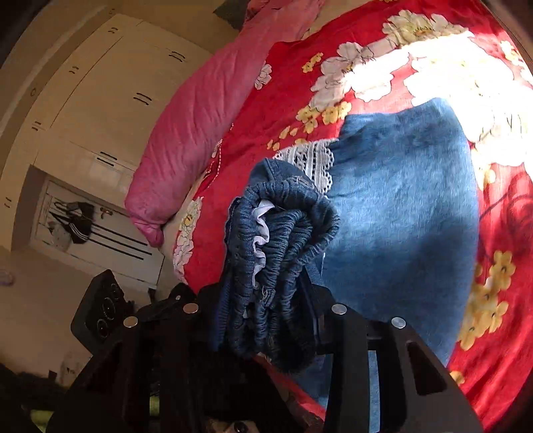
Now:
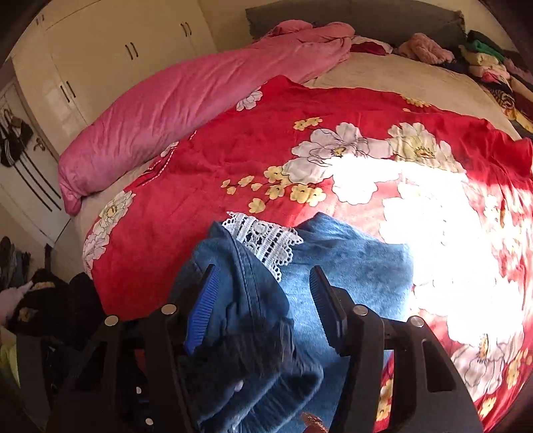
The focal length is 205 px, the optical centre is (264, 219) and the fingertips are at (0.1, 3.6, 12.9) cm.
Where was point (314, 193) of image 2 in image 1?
[341, 107]
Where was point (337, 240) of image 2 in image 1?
[367, 124]
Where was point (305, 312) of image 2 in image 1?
[370, 208]
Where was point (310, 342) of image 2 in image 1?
[383, 237]
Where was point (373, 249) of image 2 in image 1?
[406, 117]
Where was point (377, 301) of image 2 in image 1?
[436, 166]
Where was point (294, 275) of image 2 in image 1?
[344, 174]
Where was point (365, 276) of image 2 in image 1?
[412, 146]
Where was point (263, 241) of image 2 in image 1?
[306, 156]
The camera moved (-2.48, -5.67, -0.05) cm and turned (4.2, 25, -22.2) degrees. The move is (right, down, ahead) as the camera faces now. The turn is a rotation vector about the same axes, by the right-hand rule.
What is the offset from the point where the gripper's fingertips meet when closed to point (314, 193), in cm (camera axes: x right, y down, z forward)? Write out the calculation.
Same point in image 1: (341, 107)
Lens distortion: too large to triangulate
Estimated depth ≈ 23.6 cm
Right of the camera ≈ 6.0 cm
Down from the camera ≈ -3.0 cm
Offset = (right, down, depth) - fingertips = (6.0, -3.0, 23.6) - (0.1, 3.6, 12.9) = (5.9, -6.6, 10.7) cm
Would closing now pinch that exact spot? no
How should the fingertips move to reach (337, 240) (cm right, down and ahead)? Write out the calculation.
Same point in image 1: (367, 124)
Lens distortion: too large to triangulate
Estimated depth ≈ 16.8 cm
Right of the camera ≈ 6.3 cm
Down from the camera ≈ 1.9 cm
Offset = (right, down, depth) - fingertips = (6.3, 1.9, 16.8) - (0.1, 3.6, 12.9) = (6.2, -1.7, 3.9) cm
Would closing now pinch that exact spot? no
